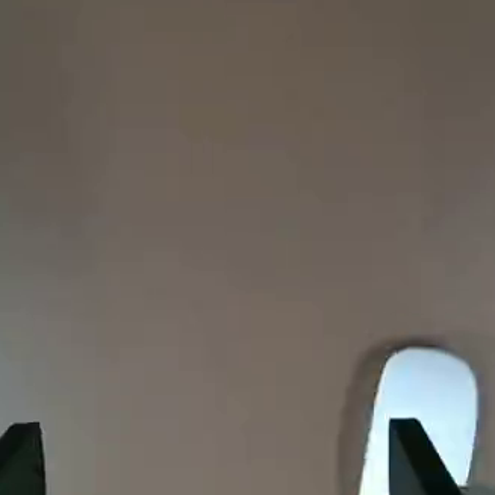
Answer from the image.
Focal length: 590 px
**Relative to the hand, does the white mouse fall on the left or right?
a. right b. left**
a

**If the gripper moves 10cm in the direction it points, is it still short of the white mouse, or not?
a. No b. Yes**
b

